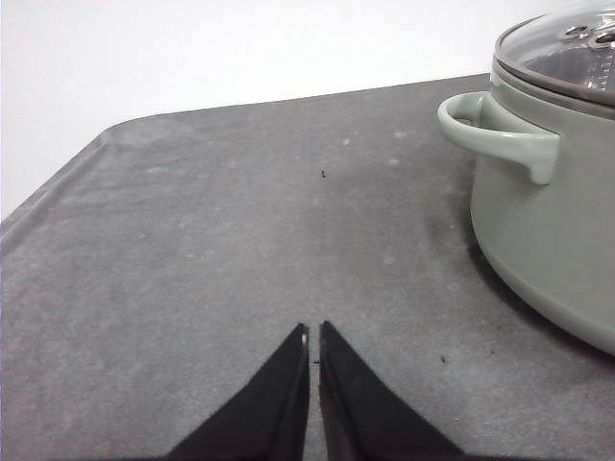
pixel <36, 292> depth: 0.358 m
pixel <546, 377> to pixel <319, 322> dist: 0.135 m
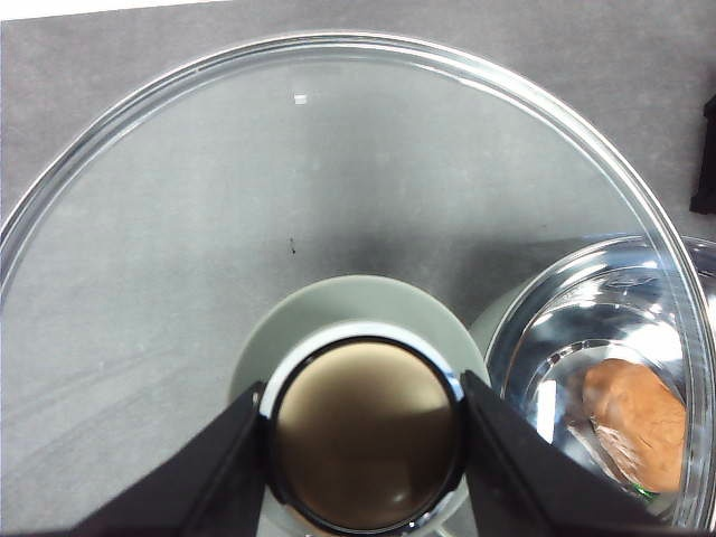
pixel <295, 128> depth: 0.511 m
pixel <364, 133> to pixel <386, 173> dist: 0.050 m
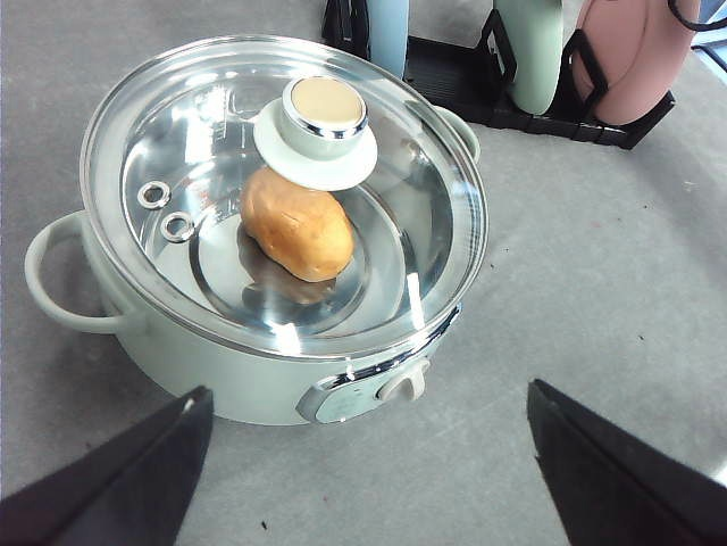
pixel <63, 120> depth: 0.454 m
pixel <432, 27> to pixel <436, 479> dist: 0.571 m
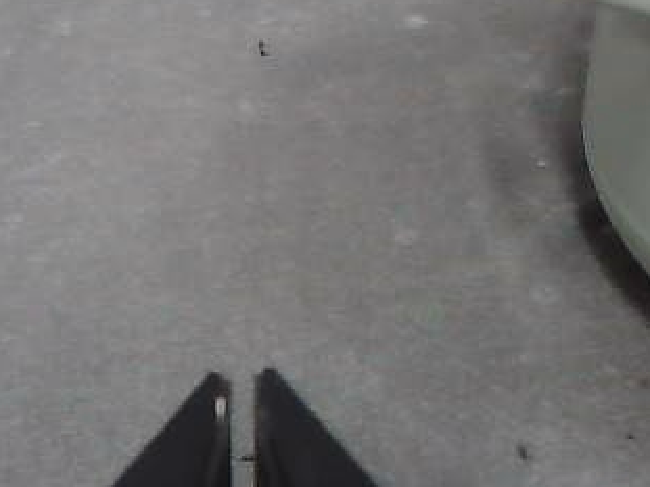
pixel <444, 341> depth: 0.298 m
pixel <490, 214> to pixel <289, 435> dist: 0.248 m
